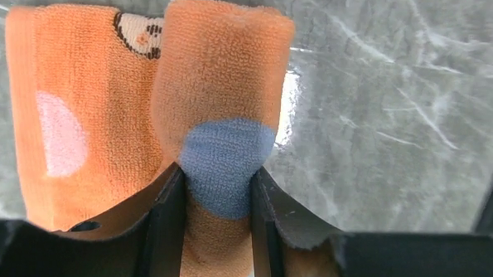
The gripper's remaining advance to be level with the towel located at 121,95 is 23 mm.
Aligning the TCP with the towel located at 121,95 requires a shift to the left.
